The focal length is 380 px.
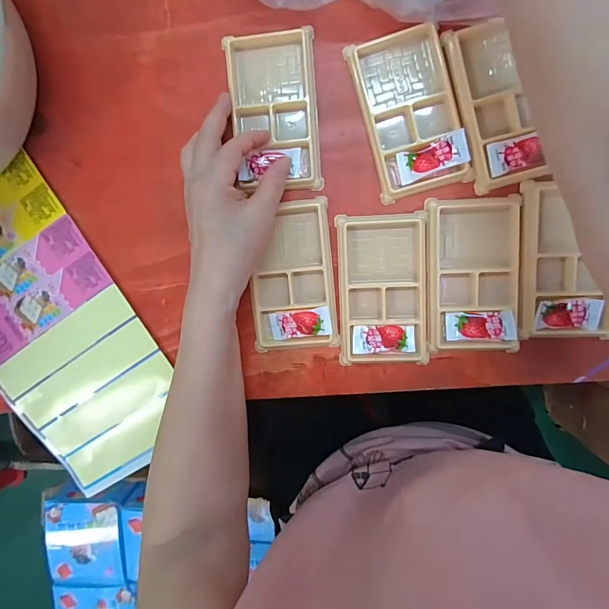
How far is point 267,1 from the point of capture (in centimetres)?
30.1

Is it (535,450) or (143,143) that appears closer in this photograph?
(143,143)

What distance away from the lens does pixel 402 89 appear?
32.2cm

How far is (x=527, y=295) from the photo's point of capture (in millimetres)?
338

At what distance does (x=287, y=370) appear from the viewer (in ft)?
1.224

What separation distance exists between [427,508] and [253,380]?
18.3 cm

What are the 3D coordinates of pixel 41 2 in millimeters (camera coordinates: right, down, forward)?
(-240, -276, 326)

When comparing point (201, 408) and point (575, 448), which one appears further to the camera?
point (575, 448)

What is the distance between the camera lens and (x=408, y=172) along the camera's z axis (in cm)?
32.6

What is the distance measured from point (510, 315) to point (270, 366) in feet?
0.730

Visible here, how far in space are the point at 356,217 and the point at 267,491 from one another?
0.381 m

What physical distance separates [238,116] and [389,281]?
20.1 cm

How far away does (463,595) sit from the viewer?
213 mm

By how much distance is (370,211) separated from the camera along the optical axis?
13.47 inches

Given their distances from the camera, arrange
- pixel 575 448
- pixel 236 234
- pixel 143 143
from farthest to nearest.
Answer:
pixel 575 448 → pixel 143 143 → pixel 236 234

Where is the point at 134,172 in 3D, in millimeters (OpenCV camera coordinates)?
(-165, -128, 356)

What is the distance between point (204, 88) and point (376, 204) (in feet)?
0.637

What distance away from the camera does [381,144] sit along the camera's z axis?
33.1cm

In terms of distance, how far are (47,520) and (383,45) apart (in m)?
0.932

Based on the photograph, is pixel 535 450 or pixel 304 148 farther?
pixel 535 450

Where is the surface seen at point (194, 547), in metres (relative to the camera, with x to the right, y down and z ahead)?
(-0.082, 0.180, 0.292)

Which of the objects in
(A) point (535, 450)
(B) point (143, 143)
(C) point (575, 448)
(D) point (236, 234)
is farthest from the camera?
(C) point (575, 448)

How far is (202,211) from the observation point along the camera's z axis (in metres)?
0.283
